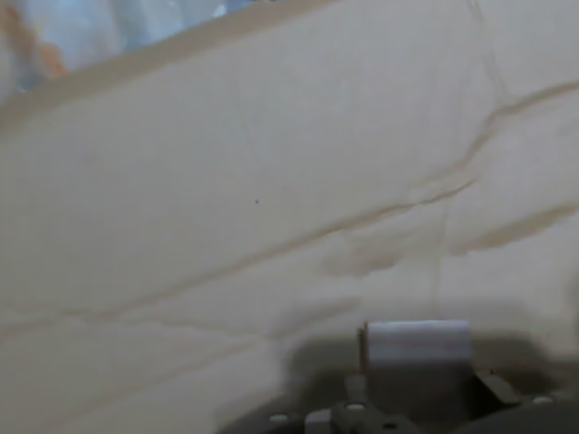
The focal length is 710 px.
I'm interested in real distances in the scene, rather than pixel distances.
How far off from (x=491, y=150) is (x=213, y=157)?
10.9 centimetres

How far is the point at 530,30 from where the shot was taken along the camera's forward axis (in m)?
0.279

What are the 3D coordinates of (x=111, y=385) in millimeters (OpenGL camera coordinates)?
(-70, -66, -281)

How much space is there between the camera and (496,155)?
10.98 inches

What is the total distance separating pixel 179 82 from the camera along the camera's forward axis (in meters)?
0.284

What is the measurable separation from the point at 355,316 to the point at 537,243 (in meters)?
0.076

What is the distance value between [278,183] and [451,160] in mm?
69

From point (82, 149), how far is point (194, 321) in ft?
0.266

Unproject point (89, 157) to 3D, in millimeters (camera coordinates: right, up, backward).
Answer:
(-79, 24, -284)

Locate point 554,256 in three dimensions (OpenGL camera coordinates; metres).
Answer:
(0.104, -0.015, -0.277)

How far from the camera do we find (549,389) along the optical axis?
27.6cm

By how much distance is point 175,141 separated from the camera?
0.283 m

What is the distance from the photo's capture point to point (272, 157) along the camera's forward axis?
0.281m

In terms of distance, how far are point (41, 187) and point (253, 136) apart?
3.37 inches

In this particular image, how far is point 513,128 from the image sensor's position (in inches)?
10.97

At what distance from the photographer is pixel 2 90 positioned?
11.59 inches

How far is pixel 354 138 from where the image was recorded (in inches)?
11.04
